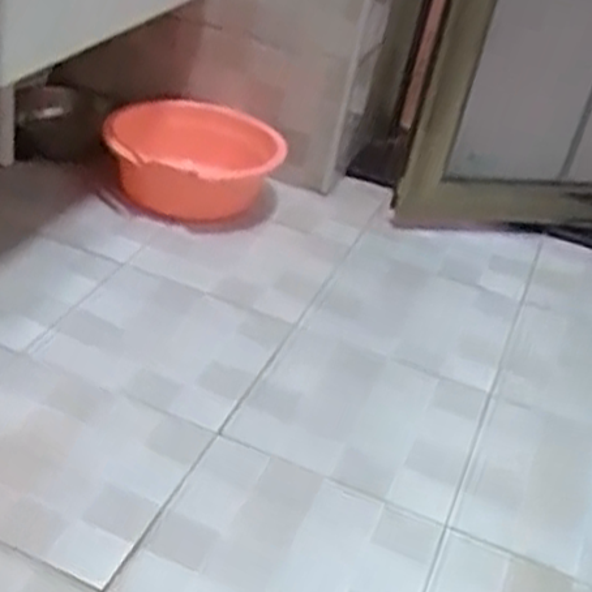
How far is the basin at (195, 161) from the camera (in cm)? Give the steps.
Endpoints: (105, 119), (282, 163)
Actual size ≈ 36.9 cm
Apparent size = √((282 - 105)² + (163 - 119)²) = 182 px
Focal length ≈ 950 px
Depth = focal length · actual size / apparent size = 950 · 36.9 / 182 = 192.6 cm
